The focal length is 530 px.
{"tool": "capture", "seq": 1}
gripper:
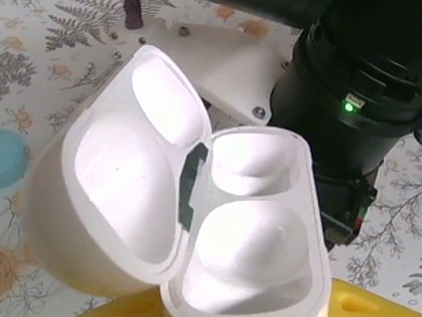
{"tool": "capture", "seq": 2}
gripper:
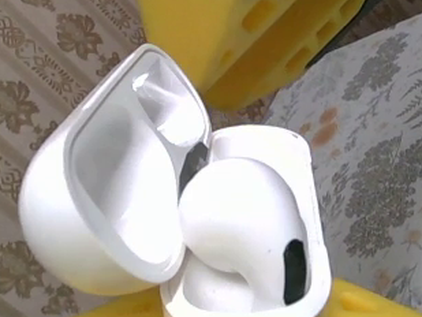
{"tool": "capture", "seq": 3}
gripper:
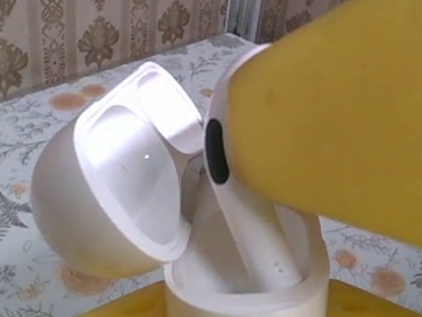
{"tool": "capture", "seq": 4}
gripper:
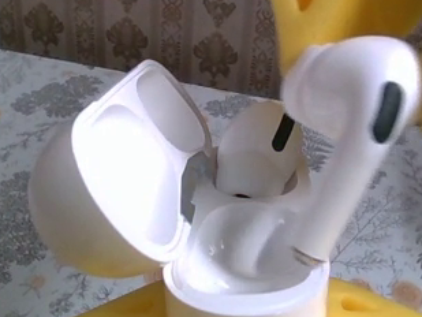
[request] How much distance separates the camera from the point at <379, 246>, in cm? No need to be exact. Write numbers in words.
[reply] Fifty centimetres.
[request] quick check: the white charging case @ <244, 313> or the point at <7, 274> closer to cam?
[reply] The white charging case @ <244, 313>.
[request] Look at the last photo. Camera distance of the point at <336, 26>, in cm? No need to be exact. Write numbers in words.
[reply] Eight centimetres.
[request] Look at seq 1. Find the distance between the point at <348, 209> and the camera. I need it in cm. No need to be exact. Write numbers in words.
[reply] Twenty-two centimetres.
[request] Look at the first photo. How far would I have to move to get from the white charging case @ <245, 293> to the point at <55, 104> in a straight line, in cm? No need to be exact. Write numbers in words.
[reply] Forty centimetres.
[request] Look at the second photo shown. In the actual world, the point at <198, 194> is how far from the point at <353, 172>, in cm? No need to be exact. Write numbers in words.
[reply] Fifty-four centimetres.
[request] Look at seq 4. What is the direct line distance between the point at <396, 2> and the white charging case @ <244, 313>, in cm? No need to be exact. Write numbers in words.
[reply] Six centimetres.
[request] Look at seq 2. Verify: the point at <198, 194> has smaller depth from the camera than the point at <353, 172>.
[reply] Yep.
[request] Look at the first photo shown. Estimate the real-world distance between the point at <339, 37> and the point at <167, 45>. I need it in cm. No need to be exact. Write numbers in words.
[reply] Nine centimetres.
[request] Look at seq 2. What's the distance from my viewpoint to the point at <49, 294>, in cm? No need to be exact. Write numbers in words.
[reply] Sixty-six centimetres.
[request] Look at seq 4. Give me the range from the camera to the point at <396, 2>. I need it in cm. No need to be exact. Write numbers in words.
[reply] Nine centimetres.
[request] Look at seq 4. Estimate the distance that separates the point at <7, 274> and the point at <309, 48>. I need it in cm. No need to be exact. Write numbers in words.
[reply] Forty-two centimetres.
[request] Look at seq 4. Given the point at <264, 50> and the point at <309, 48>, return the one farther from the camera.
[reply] The point at <264, 50>.
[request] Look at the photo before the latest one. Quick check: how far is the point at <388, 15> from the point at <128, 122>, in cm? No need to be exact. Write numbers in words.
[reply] Four centimetres.
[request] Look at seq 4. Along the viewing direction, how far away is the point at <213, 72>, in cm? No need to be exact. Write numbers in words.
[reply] Eighty centimetres.
